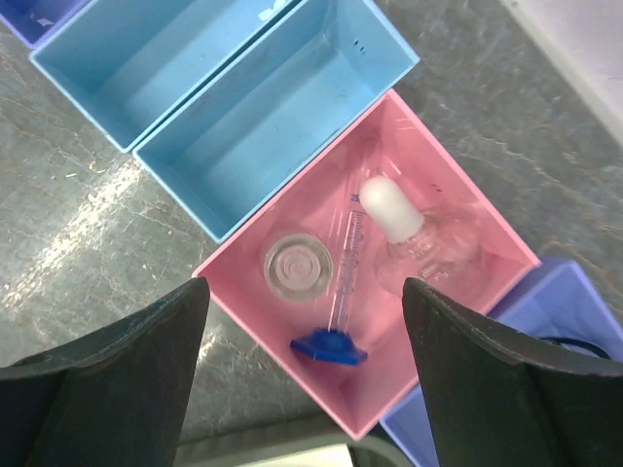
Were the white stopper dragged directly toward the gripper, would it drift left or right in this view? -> Left.
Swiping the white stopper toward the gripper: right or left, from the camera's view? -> Left.
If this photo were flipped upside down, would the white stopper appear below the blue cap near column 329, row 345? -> Yes.
